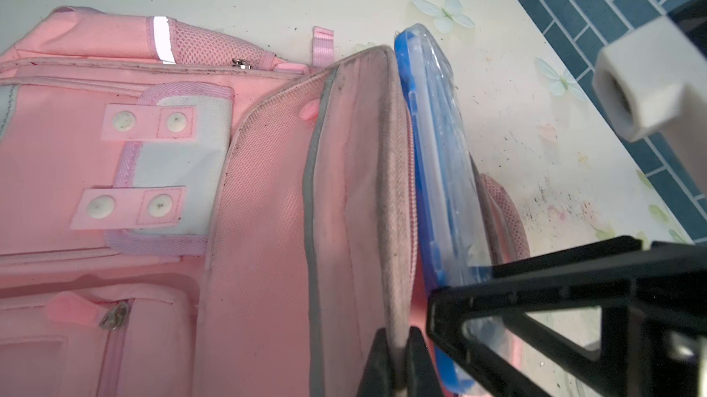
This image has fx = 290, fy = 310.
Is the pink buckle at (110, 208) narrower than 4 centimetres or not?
Yes

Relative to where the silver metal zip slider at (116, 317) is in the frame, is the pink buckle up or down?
up

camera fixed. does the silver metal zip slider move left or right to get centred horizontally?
right

